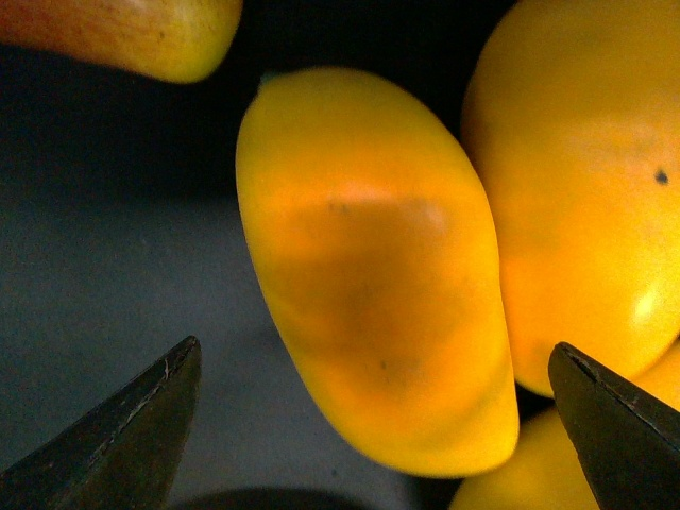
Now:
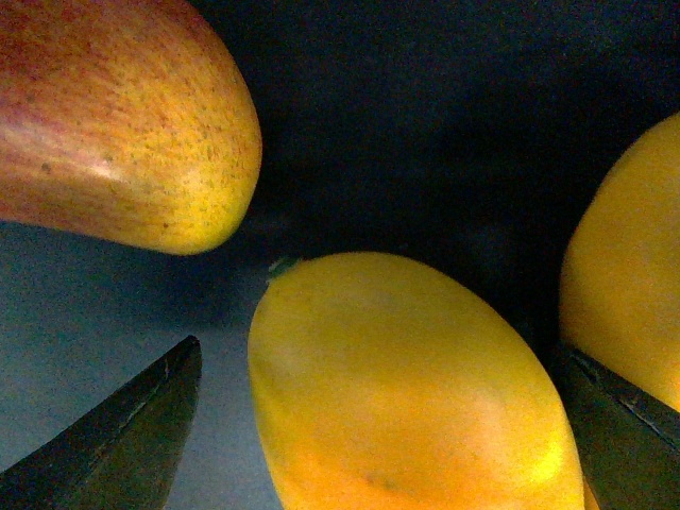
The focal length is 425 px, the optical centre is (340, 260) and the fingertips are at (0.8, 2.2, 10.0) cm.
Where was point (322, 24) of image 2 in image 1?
out of view
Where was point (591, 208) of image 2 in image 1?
[486, 49]
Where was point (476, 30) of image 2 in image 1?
out of view
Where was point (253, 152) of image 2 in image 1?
out of view
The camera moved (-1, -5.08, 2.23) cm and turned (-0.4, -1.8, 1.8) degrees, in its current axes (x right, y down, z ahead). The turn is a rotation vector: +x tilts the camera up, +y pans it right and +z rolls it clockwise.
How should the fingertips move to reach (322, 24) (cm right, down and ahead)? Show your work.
Match in image 1: out of view, so can't triangulate
Depth by eye: about 11.3 cm
Right of the camera = (x - centre x) * depth / focal length = (322 - 340) * 11.3 / 425 = -0.5 cm
Down from the camera = (y - centre y) * depth / focal length = (24 - 260) * 11.3 / 425 = -6.3 cm
Offset = (right, down, depth) - fingertips = (-0.5, -6.3, 11.3) - (0.8, 2.2, 10.0) = (-1.3, -8.5, 1.3) cm
Would closing now pinch that exact spot? no
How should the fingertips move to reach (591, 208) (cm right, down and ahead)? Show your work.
Match in image 1: (486, 49)
Lens distortion: small
With the camera's turn undone = (486, 49) rotated by (0.4, 1.8, -1.8) degrees = (495, 38)
Disparity in y = 38 - 208 = -170 px
Pixels from centre = 38 - 260 = -222 px
Depth = (focal length * move down - pixels from centre * move ahead) / disparity = (425 * (-5.08) - (-222) * 2.23) / (-170) = (-2159 - (-495.06)) / (-170) = -1663.94 / (-170) = 9.8 cm
Right of the camera = (x - centre x) * depth / focal length = (591 - 340) * 9.8 / 425 = 5.8 cm
Down from the camera = (y - centre y) * depth / focal length = (208 - 260) * 9.8 / 425 = -1.2 cm
Offset = (right, down, depth) - fingertips = (5.8, -1.2, 9.8) - (0.8, 2.2, 10.0) = (5.0, -3.4, -0.2) cm
Would closing now pinch that exact spot? no
